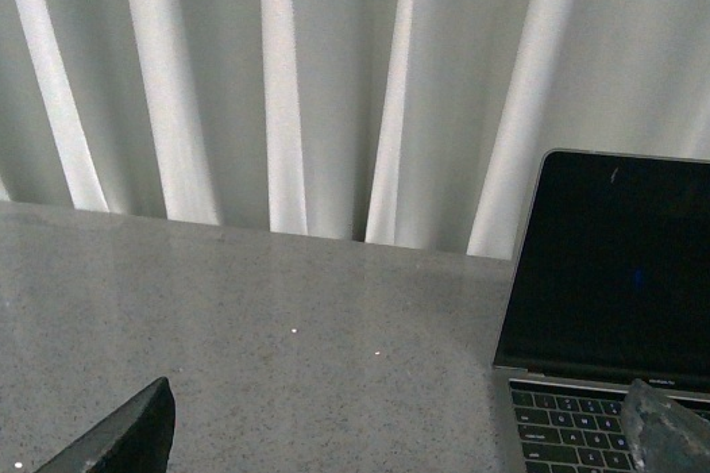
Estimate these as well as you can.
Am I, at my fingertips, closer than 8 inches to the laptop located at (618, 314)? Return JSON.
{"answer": false}
